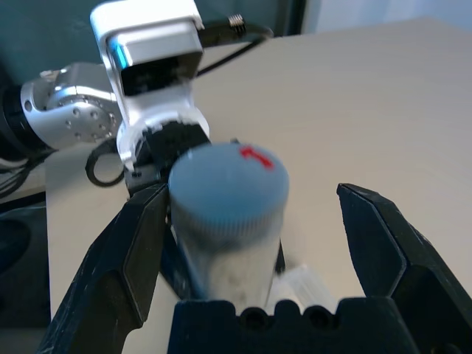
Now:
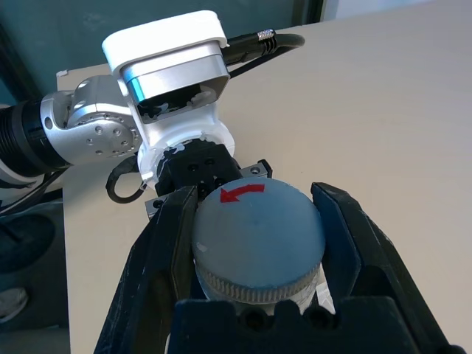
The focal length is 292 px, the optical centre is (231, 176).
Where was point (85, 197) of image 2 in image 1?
[67, 187]
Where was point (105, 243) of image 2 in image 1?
[87, 230]
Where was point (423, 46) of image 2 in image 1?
[394, 58]
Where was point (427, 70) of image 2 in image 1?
[397, 79]
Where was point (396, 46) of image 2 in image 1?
[369, 57]
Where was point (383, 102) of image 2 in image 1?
[357, 106]
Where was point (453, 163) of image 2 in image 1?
[420, 160]
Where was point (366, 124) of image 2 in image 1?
[341, 125]
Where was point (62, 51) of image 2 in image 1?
[45, 54]
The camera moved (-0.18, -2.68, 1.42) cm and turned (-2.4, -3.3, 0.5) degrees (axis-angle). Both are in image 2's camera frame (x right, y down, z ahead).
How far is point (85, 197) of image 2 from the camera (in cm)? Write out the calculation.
Same point in image 1: (67, 187)
Lens distortion: small
With the camera's turn undone = (67, 187) rotated by (2.4, 3.3, -0.5) degrees = (89, 176)
Shift in y = 176 − 197 = -21 px
Pixels from centre = 176 − 176 = 0 px
Depth = (focal length × move down − pixels from centre × move ahead) / shift = (292 × (-2.68) − 0 × 1.42) / (-21) = (-782.56 − 0) / (-21) = -782.56 / (-21) = 37.3 cm
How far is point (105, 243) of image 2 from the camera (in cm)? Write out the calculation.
Same point in image 1: (87, 230)
Lens distortion: small
With the camera's turn undone = (87, 230) rotated by (2.4, 3.3, -0.5) degrees = (109, 217)
Shift in y = 217 − 243 = -26 px
Pixels from centre = 217 − 176 = 41 px
Depth = (focal length × move down − pixels from centre × move ahead) / shift = (292 × (-2.68) − 41 × 1.42) / (-26) = (-782.56 − 58.22) / (-26) = -840.78 / (-26) = 32.3 cm
